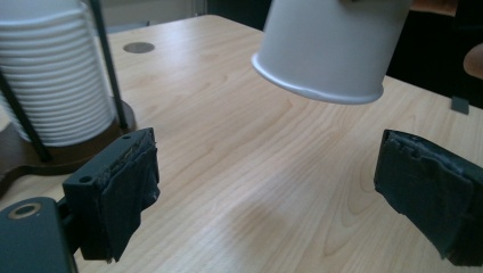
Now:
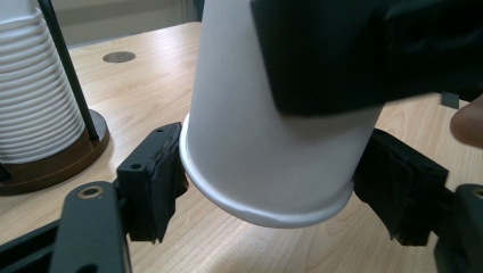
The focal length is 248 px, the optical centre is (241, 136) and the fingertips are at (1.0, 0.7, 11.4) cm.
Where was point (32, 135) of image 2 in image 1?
[71, 121]
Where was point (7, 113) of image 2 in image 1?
[52, 99]
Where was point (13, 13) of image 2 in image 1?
[64, 6]
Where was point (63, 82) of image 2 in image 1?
[100, 73]
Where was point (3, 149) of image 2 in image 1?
[46, 132]
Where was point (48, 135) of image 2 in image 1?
[84, 122]
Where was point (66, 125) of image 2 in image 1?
[100, 113]
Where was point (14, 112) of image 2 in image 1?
[56, 99]
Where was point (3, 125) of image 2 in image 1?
[48, 111]
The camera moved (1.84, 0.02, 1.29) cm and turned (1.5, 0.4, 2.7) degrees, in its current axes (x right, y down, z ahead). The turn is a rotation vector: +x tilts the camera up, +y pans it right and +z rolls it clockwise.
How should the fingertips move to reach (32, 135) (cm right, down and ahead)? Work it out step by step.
In image 1: (71, 121)
Lens distortion: small
With the camera's turn undone = (71, 121) rotated by (-1.5, -0.4, -2.7) degrees = (68, 136)
Disparity in x = 68 - 32 = 36 px
Pixels from centre = 68 - 241 = -173 px
Depth = (focal length * move right - pixels from centre * move ahead) / disparity = (248 * 1.84 - (-173) * 1.29) / 36 = (456.32 - (-223.17)) / 36 = 679.49 / 36 = 18.9 cm
Right of the camera ~ -16.1 cm
Down from the camera ~ -0.1 cm
From the fingertips = (right, down, depth) - fingertips = (-16.1, -0.1, 18.9) - (1.0, 0.7, 11.4) = (-17.1, -0.8, 7.5) cm
Would the fingertips close on that exact spot? no
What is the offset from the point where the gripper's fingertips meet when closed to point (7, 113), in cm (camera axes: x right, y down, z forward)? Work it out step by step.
In image 1: (52, 99)
Lens distortion: small
With the camera's turn undone = (52, 99) rotated by (-1.5, -0.4, -2.7) degrees = (48, 114)
Disparity in x = 48 - 7 = 41 px
Pixels from centre = 48 - 241 = -193 px
Depth = (focal length * move right - pixels from centre * move ahead) / disparity = (248 * 1.84 - (-193) * 1.29) / 41 = (456.32 - (-248.97)) / 41 = 705.29 / 41 = 17.2 cm
Right of the camera ~ -16.4 cm
Down from the camera ~ -1.7 cm
From the fingertips = (right, down, depth) - fingertips = (-16.4, -1.7, 17.2) - (1.0, 0.7, 11.4) = (-17.4, -2.4, 5.8) cm
Would the fingertips close on that exact spot? no
